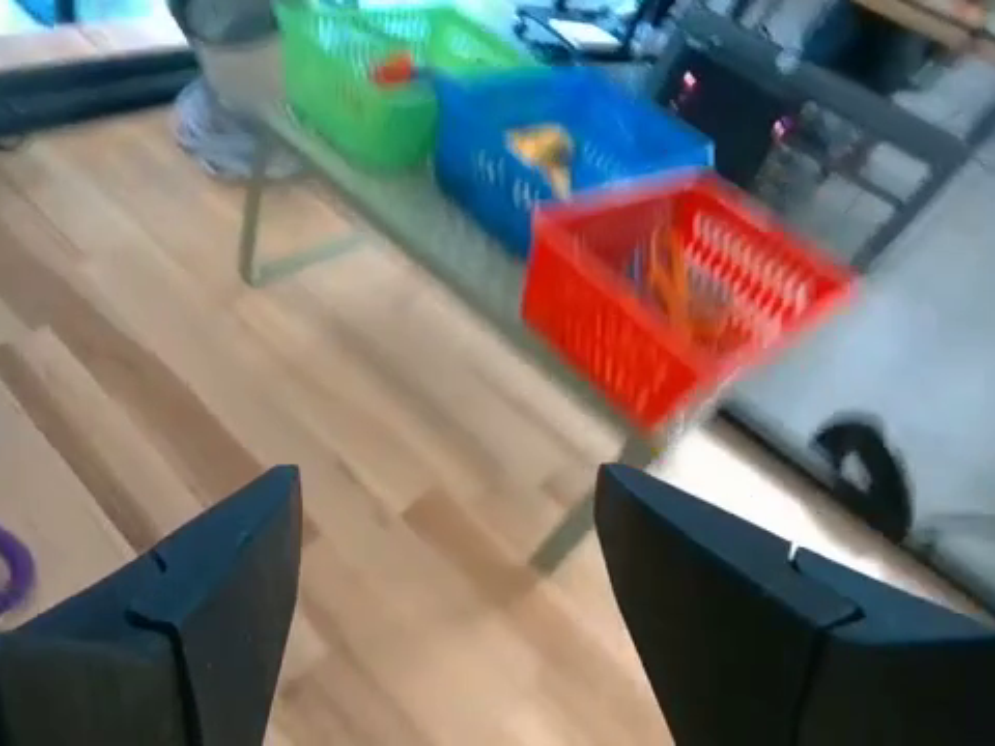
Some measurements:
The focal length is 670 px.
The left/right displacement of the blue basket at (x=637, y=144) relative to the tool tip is 14.8 centimetres to the right.
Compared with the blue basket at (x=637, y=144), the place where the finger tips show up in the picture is lower.
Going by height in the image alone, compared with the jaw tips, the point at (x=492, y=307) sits higher.
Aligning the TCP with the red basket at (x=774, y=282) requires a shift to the right.
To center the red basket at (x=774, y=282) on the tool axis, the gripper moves 19.7 centimetres to the right and 2.8 centimetres down.
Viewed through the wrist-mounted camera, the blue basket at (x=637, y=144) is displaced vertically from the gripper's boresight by 4.1 centimetres up.
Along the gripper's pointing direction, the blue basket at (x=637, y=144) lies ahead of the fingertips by 37.8 centimetres.
